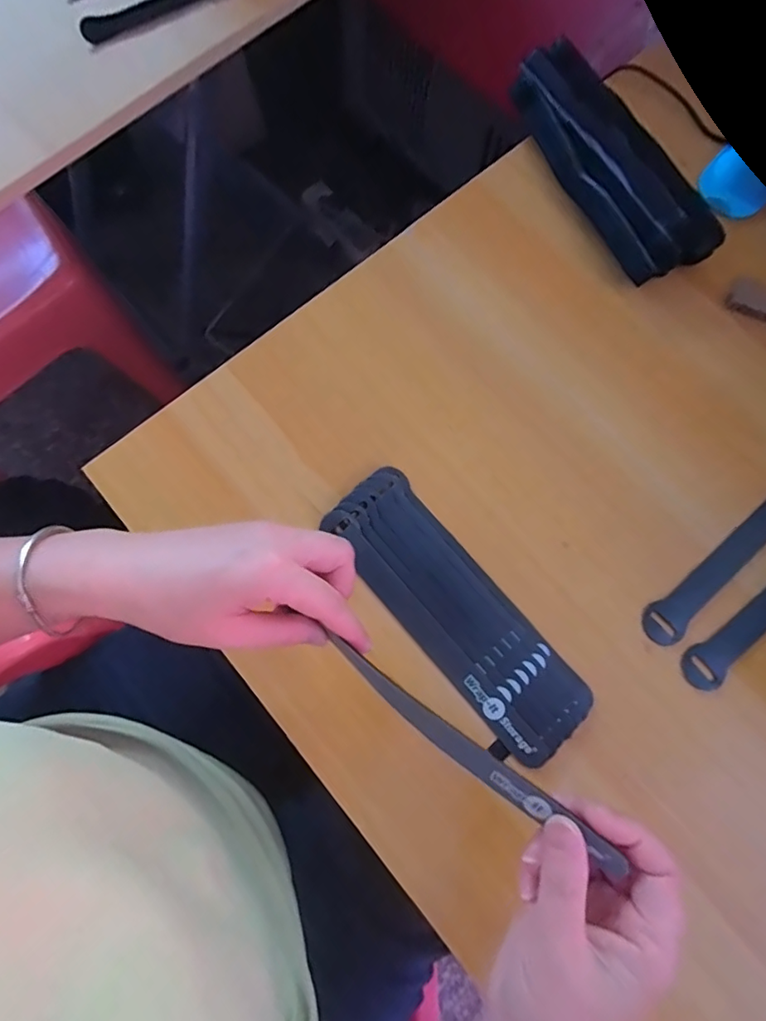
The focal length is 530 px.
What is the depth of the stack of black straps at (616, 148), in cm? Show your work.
Opposite edges: (534, 50), (694, 265)
True size ≈ 20.4 cm
Apparent size = √((694 − 534)² + (265 − 50)²) = 268 px
Distance = focal length × true size / apparent size = 530 × 20.4 / 268 = 40.3 cm
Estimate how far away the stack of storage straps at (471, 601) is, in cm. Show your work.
Opposite edges: (351, 493), (566, 740)
True size ≈ 21.0 cm
Apparent size = √((566 − 351)² + (740 − 493)²) = 327 px
Distance = focal length × true size / apparent size = 530 × 21.0 / 327 = 34.0 cm
